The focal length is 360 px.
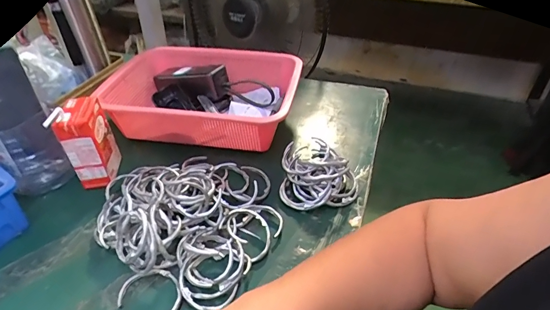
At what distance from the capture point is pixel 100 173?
0.482 meters

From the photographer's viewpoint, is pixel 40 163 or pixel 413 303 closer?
pixel 413 303

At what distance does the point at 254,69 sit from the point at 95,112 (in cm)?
27.3

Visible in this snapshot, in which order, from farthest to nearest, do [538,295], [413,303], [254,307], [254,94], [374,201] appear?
[374,201] → [254,94] → [413,303] → [254,307] → [538,295]

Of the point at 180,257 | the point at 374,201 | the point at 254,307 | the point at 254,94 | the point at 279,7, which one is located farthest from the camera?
the point at 374,201

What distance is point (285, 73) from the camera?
1.974ft

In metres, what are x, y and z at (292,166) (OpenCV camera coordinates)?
(0.024, 0.016, 0.498)

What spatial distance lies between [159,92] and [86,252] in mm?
298

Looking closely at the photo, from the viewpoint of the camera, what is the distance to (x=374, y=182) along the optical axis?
1543mm

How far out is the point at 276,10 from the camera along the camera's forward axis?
773 millimetres

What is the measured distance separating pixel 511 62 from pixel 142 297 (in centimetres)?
209.5

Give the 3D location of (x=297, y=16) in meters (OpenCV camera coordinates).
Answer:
(0.046, -0.288, 0.748)

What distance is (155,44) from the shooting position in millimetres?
660

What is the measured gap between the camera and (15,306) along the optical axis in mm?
364

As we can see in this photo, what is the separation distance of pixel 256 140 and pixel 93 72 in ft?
1.209

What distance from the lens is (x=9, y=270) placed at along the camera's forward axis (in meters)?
0.397

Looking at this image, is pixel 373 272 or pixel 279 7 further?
pixel 279 7

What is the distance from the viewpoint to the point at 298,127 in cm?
58.6

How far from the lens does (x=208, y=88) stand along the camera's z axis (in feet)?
1.923

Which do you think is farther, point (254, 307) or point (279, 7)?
point (279, 7)

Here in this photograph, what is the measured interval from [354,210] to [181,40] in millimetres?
1540

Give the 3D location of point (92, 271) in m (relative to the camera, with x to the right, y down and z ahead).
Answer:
(-0.200, 0.128, 0.395)

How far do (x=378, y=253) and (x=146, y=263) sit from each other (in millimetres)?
234
